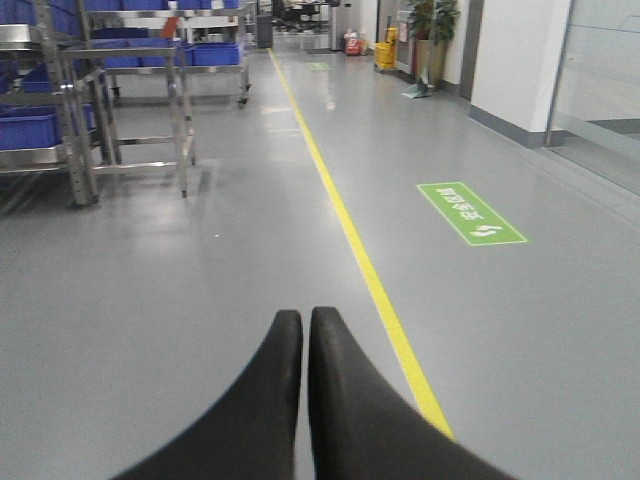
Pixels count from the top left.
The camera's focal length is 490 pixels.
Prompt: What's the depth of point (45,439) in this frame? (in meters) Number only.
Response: 1.23

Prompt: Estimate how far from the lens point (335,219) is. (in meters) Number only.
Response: 2.40

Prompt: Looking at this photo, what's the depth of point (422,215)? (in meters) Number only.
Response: 2.43

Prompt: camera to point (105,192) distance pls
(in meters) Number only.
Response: 2.77

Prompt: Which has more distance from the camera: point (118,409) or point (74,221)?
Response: point (74,221)

